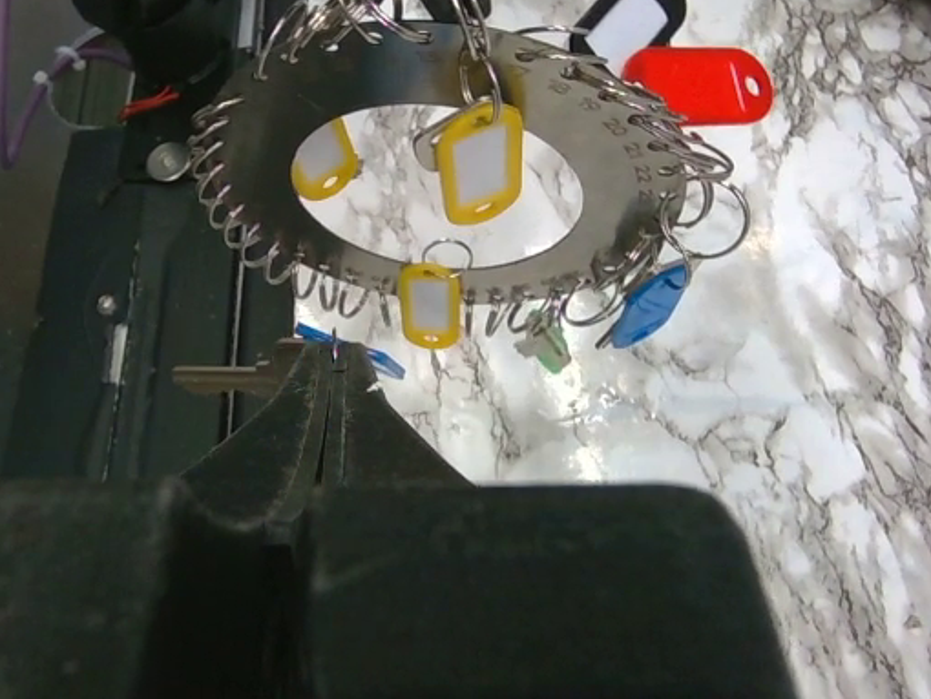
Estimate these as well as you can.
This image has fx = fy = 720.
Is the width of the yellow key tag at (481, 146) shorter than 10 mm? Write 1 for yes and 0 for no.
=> 0
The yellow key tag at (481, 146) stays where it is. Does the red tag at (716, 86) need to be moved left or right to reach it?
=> left
